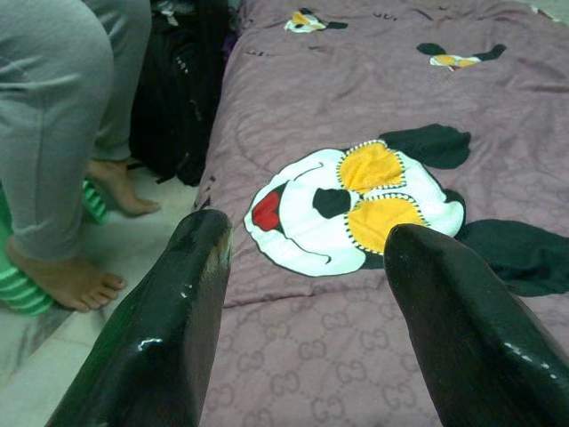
What depth would a depth sensor at the camera report for the spot at (347,20)?
a) 14 inches
b) 68 inches
c) 149 inches
d) 31 inches
d
the spot at (311,108) further than 8.7 inches from cam
a) No
b) Yes
b
Check the photo: how much farther is the spot at (339,49) than the spot at (412,245)?
a) 12 inches
b) 23 inches
c) 44 inches
b
What's the depth to the spot at (447,163)?
a) 21 inches
b) 10 inches
c) 29 inches
d) 14 inches
d
What is the true 3D distance from the spot at (229,347) to the spot at (447,163)?
a) 11 inches
b) 20 inches
a
Say how far the spot at (347,20) is from the spot at (412,245).
a) 33 inches
b) 61 inches
a
